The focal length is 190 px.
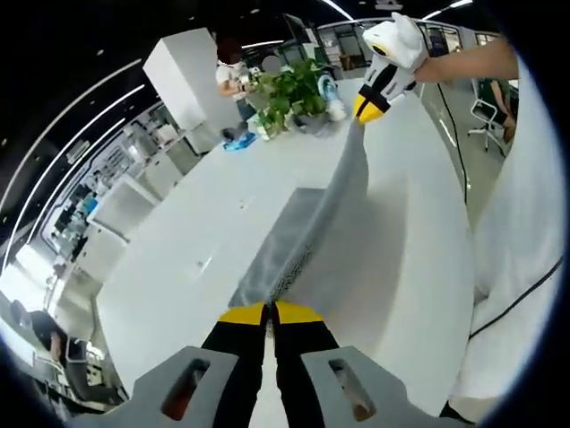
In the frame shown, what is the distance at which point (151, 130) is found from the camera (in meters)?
4.67

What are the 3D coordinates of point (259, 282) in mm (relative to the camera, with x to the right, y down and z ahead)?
(-48, 129, 343)

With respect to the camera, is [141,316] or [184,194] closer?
[141,316]

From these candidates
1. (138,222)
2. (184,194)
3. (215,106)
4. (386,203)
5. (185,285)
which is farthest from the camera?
(215,106)

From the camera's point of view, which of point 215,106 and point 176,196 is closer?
point 176,196

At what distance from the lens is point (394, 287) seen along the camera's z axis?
0.25 metres

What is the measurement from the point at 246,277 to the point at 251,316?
291 millimetres

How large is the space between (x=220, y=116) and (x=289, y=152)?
299.8cm

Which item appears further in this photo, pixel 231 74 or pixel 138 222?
pixel 231 74

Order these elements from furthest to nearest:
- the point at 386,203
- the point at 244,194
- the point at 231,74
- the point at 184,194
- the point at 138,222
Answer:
the point at 231,74
the point at 138,222
the point at 184,194
the point at 244,194
the point at 386,203

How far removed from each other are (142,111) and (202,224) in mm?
6572

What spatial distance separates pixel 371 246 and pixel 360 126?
20.6cm

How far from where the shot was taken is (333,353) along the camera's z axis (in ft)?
0.19

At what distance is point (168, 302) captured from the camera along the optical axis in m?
0.38

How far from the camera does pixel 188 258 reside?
47.2 centimetres

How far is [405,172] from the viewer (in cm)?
40.8

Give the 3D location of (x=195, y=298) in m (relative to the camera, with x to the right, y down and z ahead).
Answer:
(-0.203, 0.193, 0.371)

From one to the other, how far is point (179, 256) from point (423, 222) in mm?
629

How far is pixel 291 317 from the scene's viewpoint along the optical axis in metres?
0.09

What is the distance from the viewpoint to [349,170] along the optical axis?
190 millimetres

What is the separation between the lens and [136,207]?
2.876 ft

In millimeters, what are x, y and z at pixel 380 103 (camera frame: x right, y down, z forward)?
(147, -167, 227)

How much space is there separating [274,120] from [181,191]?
54.4 cm
